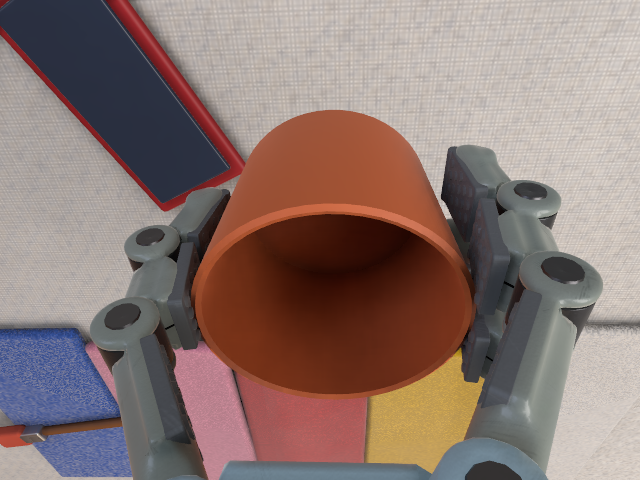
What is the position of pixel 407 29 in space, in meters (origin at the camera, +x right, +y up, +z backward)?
(0.051, 0.122, -0.252)

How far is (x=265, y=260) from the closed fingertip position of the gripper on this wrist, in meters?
0.032

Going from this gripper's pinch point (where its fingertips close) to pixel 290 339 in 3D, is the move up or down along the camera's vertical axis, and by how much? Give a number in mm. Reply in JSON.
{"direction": "down", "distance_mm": 41}

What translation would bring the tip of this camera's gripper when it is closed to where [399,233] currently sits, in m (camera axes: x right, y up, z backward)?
(0.024, -0.006, -0.012)

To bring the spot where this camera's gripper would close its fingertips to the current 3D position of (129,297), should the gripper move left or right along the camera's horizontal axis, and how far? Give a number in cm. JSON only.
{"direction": "left", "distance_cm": 5.0}

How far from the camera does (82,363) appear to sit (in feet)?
1.431

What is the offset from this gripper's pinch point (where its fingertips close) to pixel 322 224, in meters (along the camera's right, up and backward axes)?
(-0.004, -0.003, -0.011)

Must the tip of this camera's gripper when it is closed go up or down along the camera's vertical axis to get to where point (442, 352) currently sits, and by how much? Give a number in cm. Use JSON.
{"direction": "down", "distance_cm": 4.0}

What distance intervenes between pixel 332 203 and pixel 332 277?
0.082 meters

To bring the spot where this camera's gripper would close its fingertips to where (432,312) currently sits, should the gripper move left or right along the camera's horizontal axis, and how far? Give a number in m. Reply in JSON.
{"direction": "right", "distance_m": 0.029}

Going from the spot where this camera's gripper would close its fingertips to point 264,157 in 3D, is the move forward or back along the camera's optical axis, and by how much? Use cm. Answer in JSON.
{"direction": "back", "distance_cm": 2.3}

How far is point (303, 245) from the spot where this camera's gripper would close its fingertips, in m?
0.023

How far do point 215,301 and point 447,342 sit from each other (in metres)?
0.065

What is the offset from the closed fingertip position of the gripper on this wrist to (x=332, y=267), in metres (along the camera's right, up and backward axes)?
(0.000, -0.019, -0.024)

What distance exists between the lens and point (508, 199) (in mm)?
107

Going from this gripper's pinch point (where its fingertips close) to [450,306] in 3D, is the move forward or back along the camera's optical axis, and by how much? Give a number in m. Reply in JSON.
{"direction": "back", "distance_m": 0.025}

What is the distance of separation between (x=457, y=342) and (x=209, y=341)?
0.066 m

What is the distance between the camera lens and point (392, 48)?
25.9cm

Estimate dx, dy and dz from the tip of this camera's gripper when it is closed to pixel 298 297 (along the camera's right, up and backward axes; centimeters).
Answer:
(-1.2, -2.9, -1.3)

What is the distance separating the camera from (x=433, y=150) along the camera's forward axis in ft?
0.980
